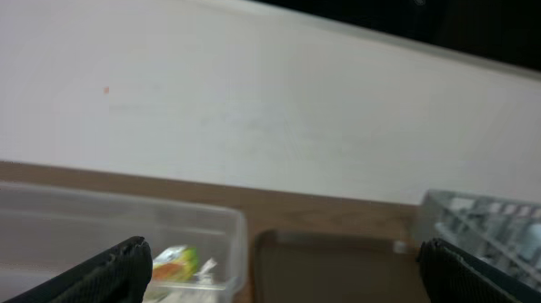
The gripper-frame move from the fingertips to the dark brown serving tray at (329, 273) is 0.065 metres right, 0.286 metres down and 0.242 metres forward.
